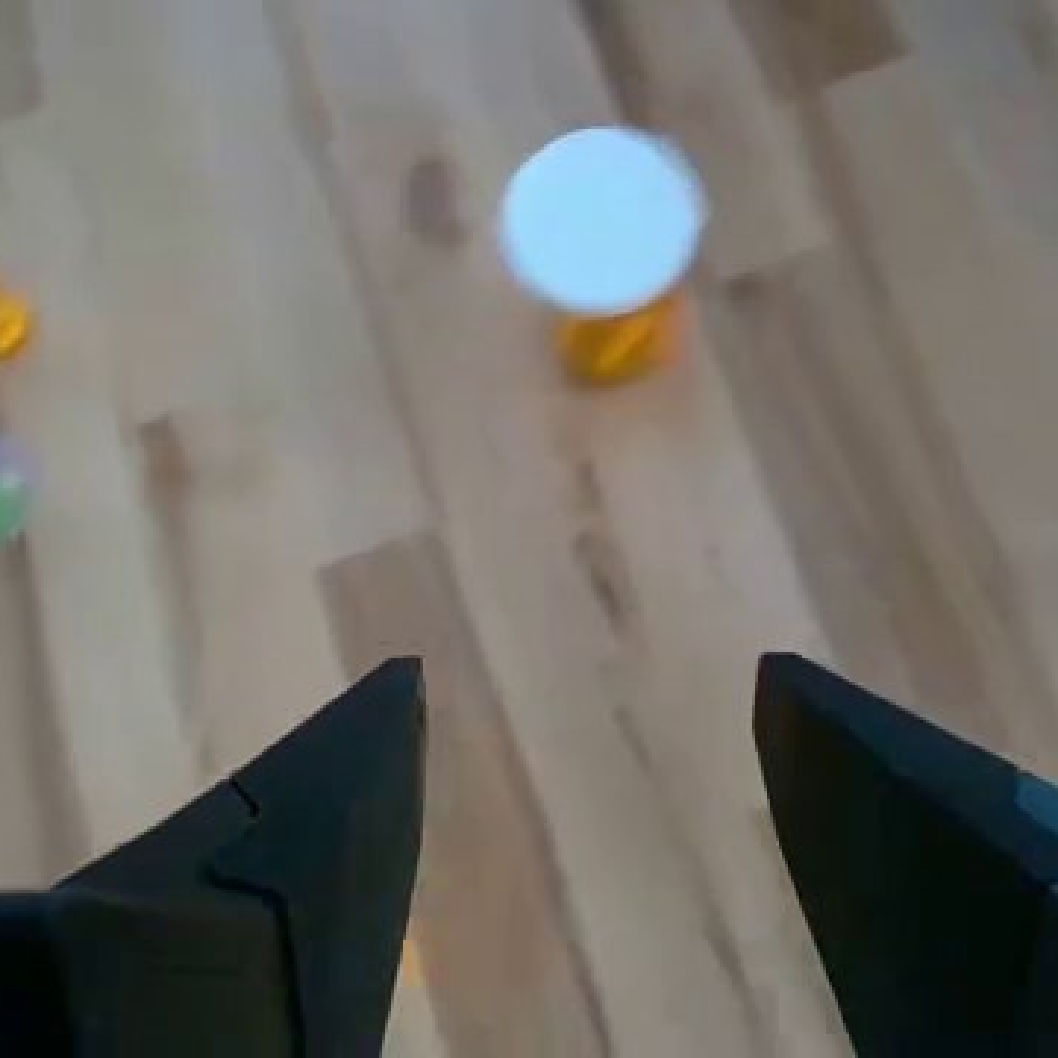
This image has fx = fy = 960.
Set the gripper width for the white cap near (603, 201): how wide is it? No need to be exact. 45mm.
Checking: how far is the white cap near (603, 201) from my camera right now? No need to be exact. 221mm.
